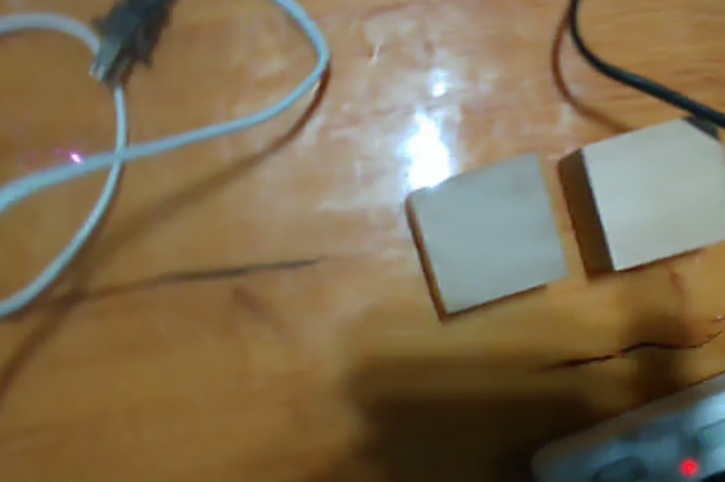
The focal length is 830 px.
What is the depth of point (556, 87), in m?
0.35
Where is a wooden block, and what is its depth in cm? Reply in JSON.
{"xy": [483, 216], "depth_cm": 30.3}
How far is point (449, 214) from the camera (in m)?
0.30
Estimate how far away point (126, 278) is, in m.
0.35
